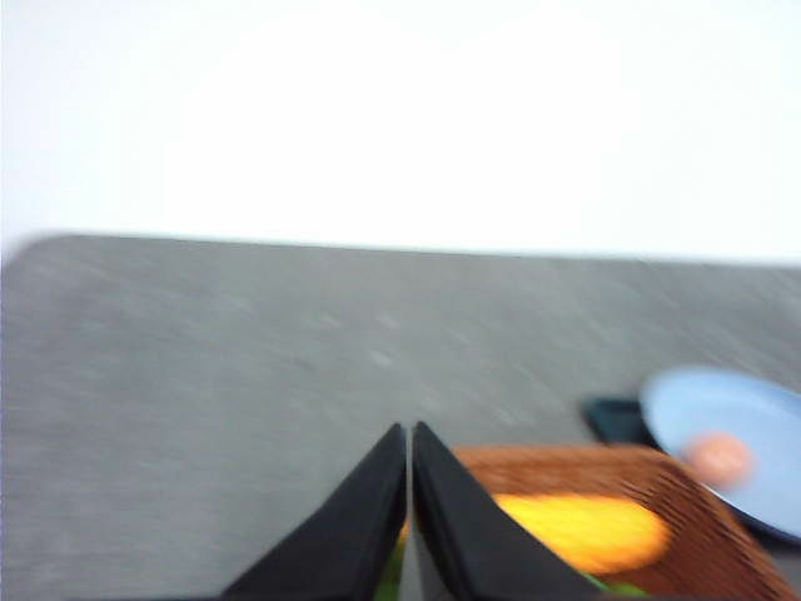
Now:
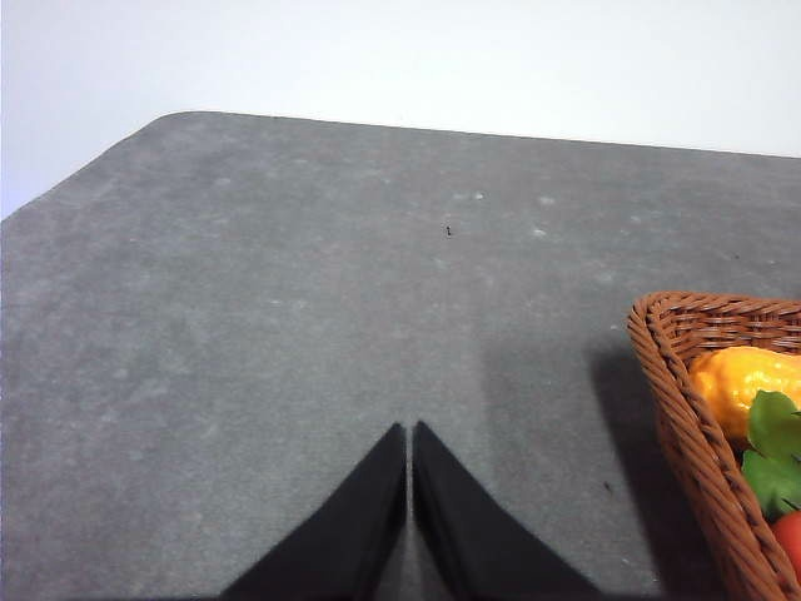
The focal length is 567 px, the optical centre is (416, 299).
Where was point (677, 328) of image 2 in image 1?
hidden
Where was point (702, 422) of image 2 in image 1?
hidden
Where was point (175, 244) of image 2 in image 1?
[47, 407]
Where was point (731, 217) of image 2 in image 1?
[535, 329]
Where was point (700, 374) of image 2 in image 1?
hidden
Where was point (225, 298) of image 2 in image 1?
[99, 465]
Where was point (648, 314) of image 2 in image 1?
hidden
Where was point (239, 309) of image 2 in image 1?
[113, 476]
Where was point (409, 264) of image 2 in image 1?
[269, 407]
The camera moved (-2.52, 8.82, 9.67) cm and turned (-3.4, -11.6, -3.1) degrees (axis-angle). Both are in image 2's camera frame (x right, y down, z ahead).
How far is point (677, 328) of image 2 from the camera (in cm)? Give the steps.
Same point in image 1: hidden, so can't triangulate
Estimated depth ≈ 29.0 cm
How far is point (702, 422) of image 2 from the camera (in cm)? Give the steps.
Same point in image 1: hidden, so can't triangulate
Estimated depth ≈ 21.5 cm
